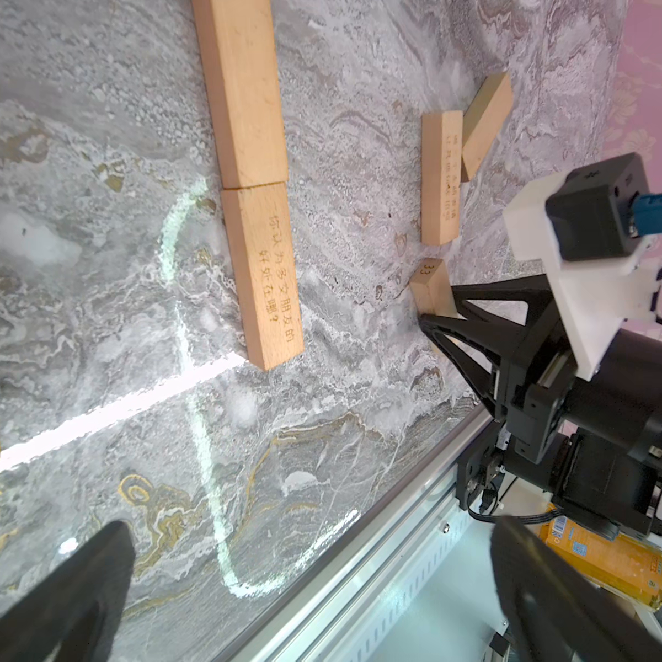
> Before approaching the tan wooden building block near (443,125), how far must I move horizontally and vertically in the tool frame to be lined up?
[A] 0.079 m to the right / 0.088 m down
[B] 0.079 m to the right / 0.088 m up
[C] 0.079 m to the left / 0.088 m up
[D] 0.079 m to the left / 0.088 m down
B
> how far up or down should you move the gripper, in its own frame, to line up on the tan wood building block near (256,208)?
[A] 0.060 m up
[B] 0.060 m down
A
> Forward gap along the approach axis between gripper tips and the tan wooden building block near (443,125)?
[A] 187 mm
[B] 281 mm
A
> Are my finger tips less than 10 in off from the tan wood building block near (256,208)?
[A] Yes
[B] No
A
